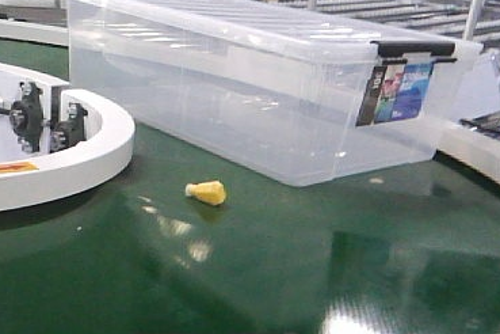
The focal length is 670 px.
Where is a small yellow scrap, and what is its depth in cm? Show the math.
Position in the image: (210, 193)
Opposite edges: (186, 193), (225, 193)
Size in pixels = 225 - 186 = 39 px
Real size: about 4.4 cm
Depth = focal length * real size / size in pixels = 670 * 4.4 / 39 = 75.6 cm
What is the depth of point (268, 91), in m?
0.794
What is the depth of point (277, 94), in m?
0.786
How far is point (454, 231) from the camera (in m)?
0.726
